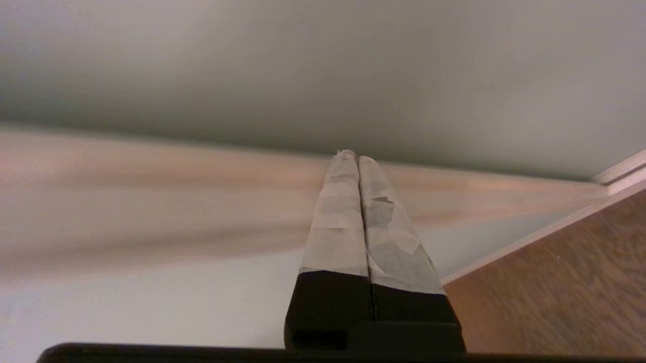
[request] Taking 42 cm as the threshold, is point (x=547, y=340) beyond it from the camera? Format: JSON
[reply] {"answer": true}
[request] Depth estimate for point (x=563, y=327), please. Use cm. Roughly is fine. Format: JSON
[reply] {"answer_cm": 71}
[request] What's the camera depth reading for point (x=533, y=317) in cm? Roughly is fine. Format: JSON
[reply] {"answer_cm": 75}
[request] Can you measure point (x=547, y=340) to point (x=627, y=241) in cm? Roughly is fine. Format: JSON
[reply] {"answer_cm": 27}
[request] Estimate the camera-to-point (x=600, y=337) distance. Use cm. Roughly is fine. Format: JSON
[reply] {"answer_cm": 66}
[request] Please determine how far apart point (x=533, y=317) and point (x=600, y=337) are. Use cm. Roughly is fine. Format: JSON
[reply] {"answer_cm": 12}
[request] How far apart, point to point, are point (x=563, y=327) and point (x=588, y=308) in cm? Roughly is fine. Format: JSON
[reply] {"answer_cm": 7}
